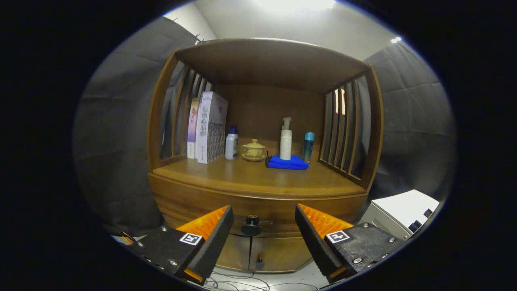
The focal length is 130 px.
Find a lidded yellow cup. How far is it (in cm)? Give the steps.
Location: (253, 150)
Endpoints: (244, 150), (265, 150)
Apparent size = 265 − 244 = 21 px
True size ≈ 7.3 cm
Distance from the camera = focal length × true size ÷ apparent size = 130 × 7.3 ÷ 21 = 45.2 cm
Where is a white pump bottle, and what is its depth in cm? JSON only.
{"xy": [286, 139], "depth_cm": 48.1}
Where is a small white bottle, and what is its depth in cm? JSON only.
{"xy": [232, 144], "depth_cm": 43.7}
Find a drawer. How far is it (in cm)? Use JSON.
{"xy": [262, 204], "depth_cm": 23.3}
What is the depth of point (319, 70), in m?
0.31
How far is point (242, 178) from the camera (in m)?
0.30
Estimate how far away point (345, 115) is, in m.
0.36
